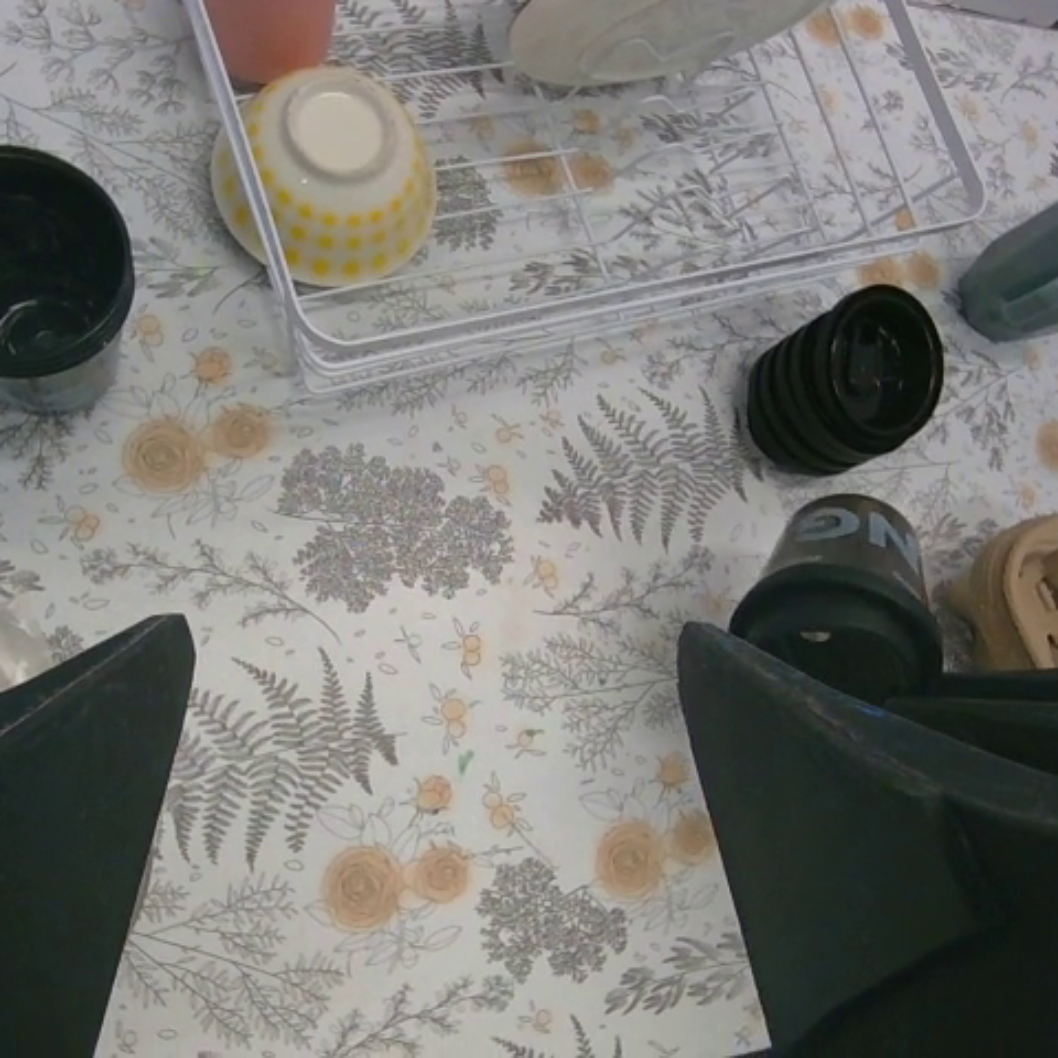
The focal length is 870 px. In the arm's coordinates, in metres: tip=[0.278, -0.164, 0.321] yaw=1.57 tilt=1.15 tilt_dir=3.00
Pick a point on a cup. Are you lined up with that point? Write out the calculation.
Cup: pixel (3, 247)
Spot straight below the gripper: (246, 715)
Gap right in the image ≈ -0.126 m
Gap up in the image ≈ 0.197 m
Image right, in the arm's axes = (cos(yaw), sin(yaw)) = (cos(1.57), sin(1.57)) = (0.001, 1.000)
Image up, in the arm's axes = (-sin(yaw), cos(yaw)) = (-1.000, 0.001)
Move = gap right × image right + gap up × image up = -0.126 × (0.001, 1.000) + 0.197 × (-1.000, 0.001) = (-0.197, -0.126) m
Target = tip + move = (0.278, -0.164) + (-0.197, -0.126) = (0.081, -0.290) m
Distance to move = √((-0.197)² + (-0.126)²) = 0.234 m
Lined up (within 0.02 m)? 0.234 ≥ 0.02, so no
